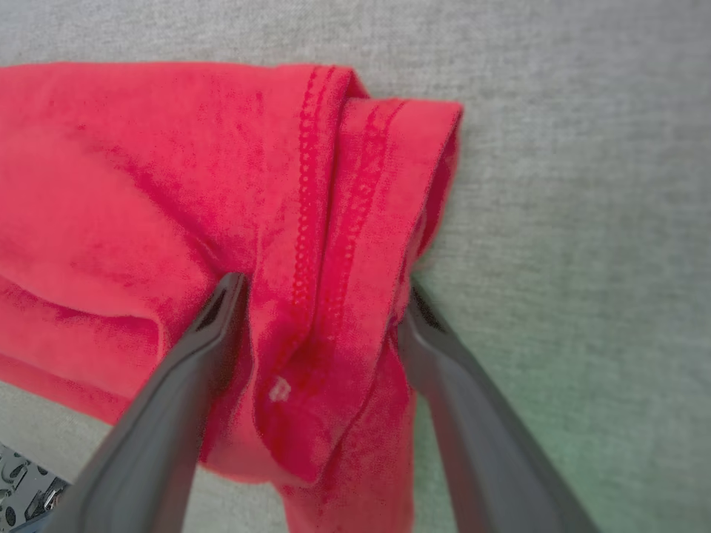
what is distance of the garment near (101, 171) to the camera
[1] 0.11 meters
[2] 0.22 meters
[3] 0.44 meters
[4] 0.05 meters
[1] 0.11 meters
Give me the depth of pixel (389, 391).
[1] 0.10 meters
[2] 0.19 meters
[1] 0.10 meters
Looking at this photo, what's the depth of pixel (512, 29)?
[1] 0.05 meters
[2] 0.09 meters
[2] 0.09 meters
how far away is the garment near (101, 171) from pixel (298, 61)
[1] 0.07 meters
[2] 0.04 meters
[1] 0.07 meters
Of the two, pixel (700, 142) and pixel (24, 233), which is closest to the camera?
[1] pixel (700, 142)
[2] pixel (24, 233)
[1] pixel (700, 142)
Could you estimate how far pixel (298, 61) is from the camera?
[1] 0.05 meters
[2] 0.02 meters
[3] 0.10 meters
[3] 0.10 meters
